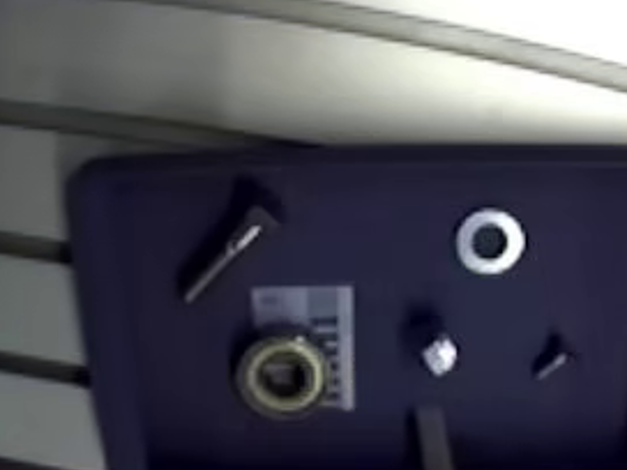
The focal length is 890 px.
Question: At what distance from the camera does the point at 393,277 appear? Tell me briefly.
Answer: Maybe 12.3 inches.

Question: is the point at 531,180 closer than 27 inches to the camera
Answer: Yes

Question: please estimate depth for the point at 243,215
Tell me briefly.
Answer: Depth: 11.9 inches.

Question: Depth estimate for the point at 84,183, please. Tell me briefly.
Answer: About 11.2 inches.

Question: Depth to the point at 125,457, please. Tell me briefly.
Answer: About 12.3 inches.

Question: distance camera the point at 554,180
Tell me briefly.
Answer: That's 11.9 inches.

